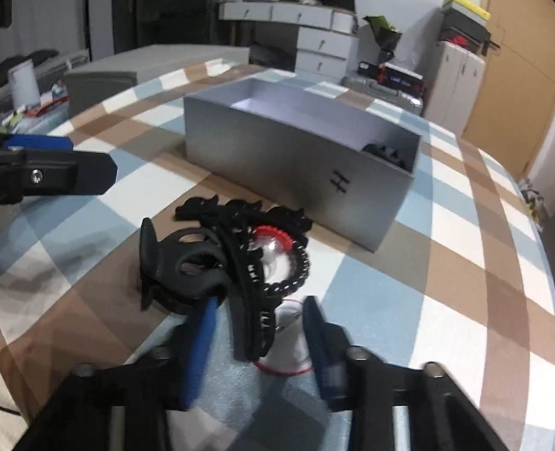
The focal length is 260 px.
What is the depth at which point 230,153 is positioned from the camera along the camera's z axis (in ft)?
0.64

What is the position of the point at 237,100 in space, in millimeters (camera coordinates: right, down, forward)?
(-40, -130, 249)

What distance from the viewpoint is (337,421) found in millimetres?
96

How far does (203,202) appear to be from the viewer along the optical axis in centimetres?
17.6

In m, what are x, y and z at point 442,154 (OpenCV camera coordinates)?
(0.259, -0.111, 0.344)

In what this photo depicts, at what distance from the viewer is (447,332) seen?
134mm

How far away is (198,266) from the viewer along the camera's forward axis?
14.5cm

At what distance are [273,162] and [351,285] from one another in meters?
0.10

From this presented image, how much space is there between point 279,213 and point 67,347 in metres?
0.16

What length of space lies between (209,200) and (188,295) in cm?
8.1

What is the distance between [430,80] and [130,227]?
1.82 meters

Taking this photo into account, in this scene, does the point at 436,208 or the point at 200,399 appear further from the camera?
the point at 436,208

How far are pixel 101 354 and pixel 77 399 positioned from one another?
66mm

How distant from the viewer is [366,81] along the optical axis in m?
1.21

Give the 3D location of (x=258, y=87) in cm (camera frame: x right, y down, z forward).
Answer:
(-1.8, -14.6, 25.0)

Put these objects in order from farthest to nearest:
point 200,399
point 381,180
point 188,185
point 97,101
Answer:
point 97,101 > point 188,185 > point 381,180 > point 200,399

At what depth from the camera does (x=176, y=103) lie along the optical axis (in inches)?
13.72

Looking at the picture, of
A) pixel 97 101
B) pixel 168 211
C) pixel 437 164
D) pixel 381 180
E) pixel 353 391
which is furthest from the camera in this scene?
pixel 97 101

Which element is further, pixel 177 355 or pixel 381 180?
pixel 381 180

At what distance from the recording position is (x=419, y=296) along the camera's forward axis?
153mm

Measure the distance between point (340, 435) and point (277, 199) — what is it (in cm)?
16.0

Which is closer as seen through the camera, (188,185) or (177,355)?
(177,355)

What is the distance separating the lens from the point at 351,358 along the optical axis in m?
0.07
